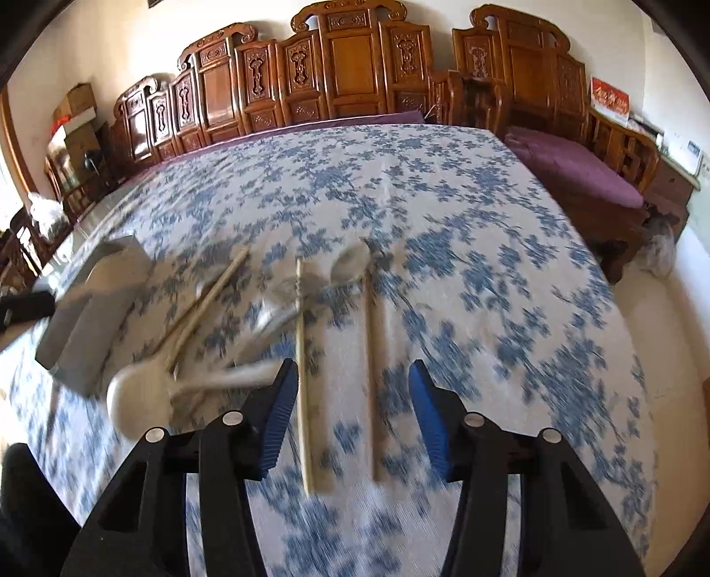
How far back from the lens is the surface at (213, 116)? 42.2 in.
As seen in the photo, which lies farther from the camera: the surface at (178, 165) or the surface at (451, 489)? The surface at (178, 165).
How far from the camera would you say the surface at (357, 381) is? 6.8 in.
Check which of the surface at (402, 328) and the surface at (233, 150) is farther from the camera. The surface at (233, 150).
How far away does the surface at (167, 336) sit from the point where this was shot? 8.5 in.
